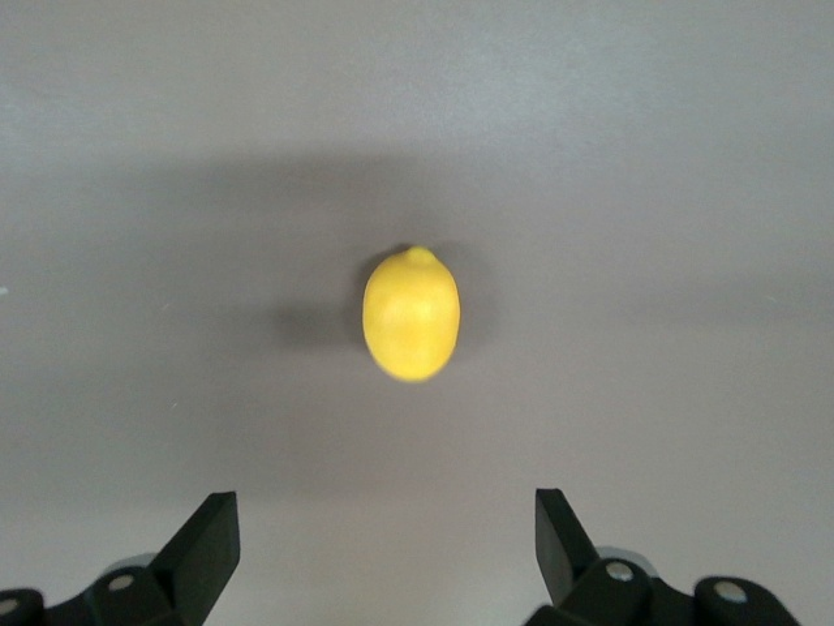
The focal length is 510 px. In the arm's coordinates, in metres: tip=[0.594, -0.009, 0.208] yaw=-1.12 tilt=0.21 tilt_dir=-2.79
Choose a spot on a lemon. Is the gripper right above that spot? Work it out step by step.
Lemon: at (412, 303)
Spot straight below the gripper: (405, 329)
Gap right in the picture: about 0.005 m
Gap up in the picture: about 0.017 m
Picture right, in the arm's axes = (cos(yaw), sin(yaw)) = (cos(-1.12), sin(-1.12)) = (0.436, -0.900)
Picture up, in the arm's axes = (-sin(yaw), cos(yaw)) = (0.900, 0.436)
Move = gap right * picture right + gap up * picture up = 0.005 * (0.436, -0.900) + 0.017 * (0.900, 0.436) = (0.017, 0.003) m
Target = tip + move = (0.594, -0.009) + (0.017, 0.003) = (0.611, -0.006) m
Distance to move = sqrt(0.017^2 + 0.003^2) = 0.017 m
Lined up (within 0.02 m)? 0.017 < 0.02, so yes
